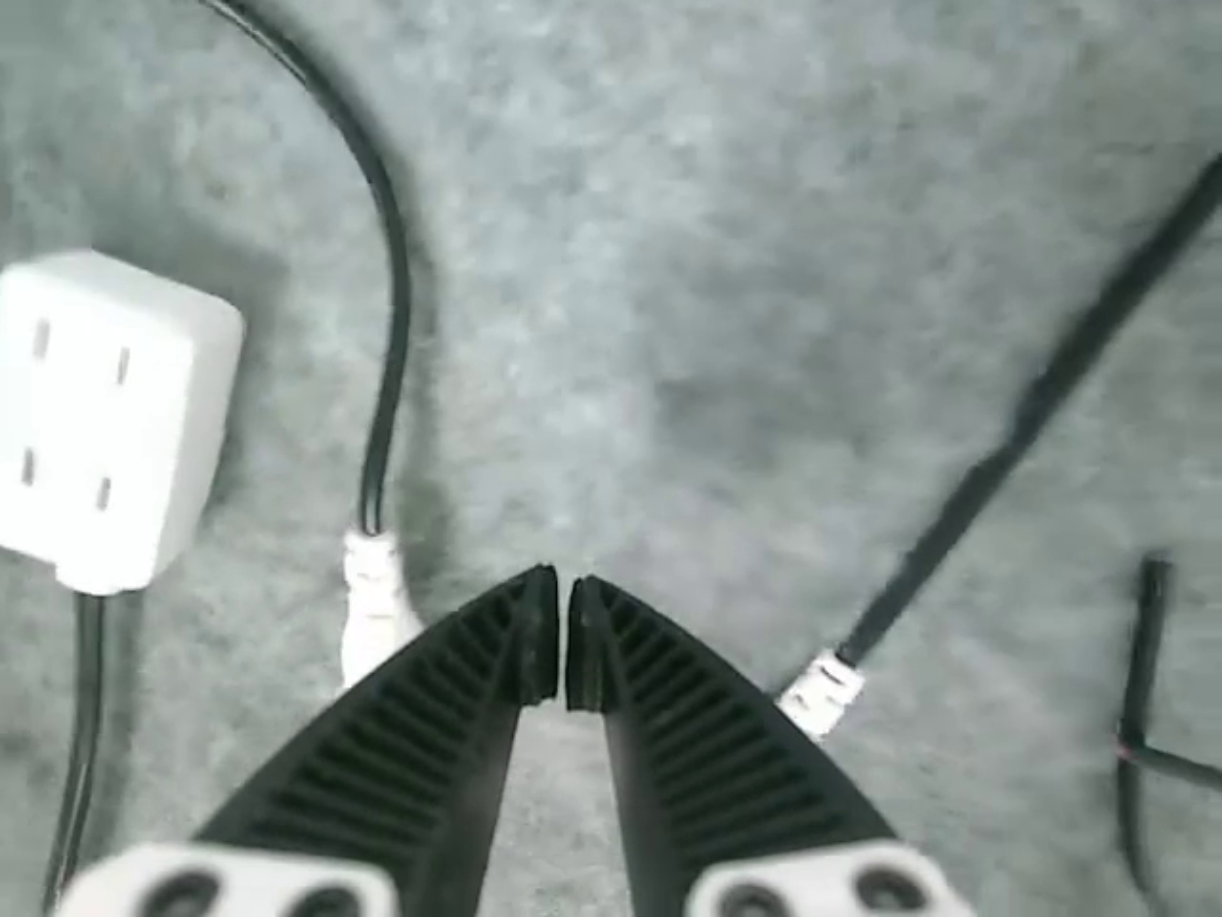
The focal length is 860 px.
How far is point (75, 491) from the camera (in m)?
0.15
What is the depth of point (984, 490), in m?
0.16
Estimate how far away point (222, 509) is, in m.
0.17
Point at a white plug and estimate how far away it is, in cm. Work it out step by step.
Pixel: (117, 354)
Endpoints: (122, 262), (122, 589)
Size in the image = 589 - 262 = 327 px
Real size ≈ 5.7 cm
Distance = focal length × real size / size in the image = 860 × 5.7 / 327 = 15.0 cm
